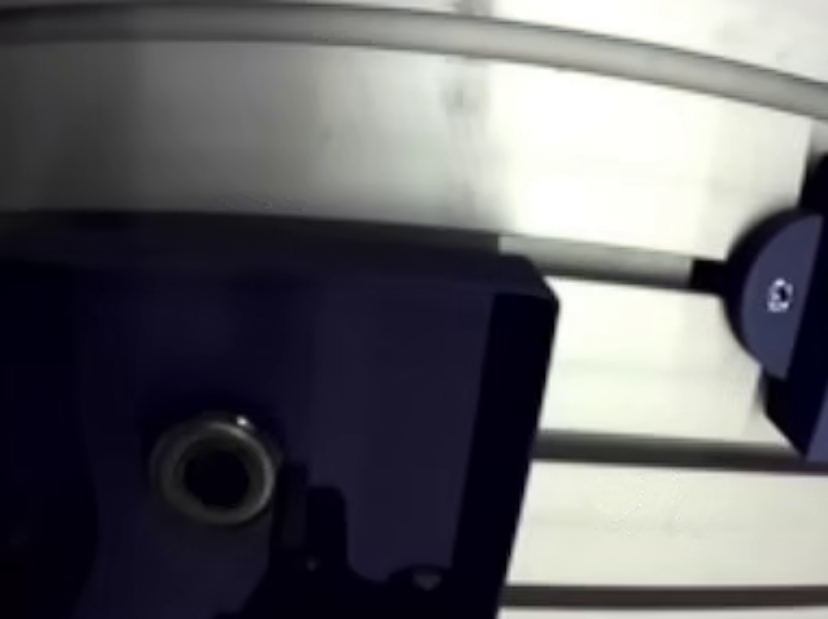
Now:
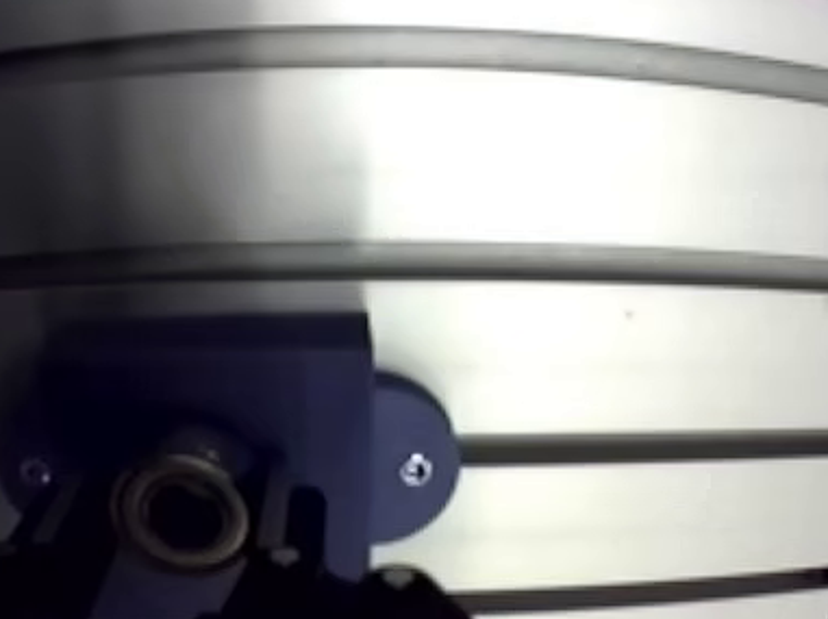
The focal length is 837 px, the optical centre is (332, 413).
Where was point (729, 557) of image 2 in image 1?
out of view
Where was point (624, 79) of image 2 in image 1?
out of view
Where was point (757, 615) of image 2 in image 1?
out of view
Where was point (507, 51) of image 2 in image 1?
out of view
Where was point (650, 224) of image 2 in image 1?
out of view
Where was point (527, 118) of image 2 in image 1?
out of view
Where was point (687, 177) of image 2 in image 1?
out of view
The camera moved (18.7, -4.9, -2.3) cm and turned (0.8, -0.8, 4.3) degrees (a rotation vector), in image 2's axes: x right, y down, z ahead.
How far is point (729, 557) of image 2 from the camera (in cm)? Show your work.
Match in image 1: out of view, so can't triangulate
Depth by eye ≈ 22.9 cm
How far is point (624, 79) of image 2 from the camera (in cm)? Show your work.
Match in image 1: out of view, so can't triangulate
Depth by eye ≈ 17.3 cm
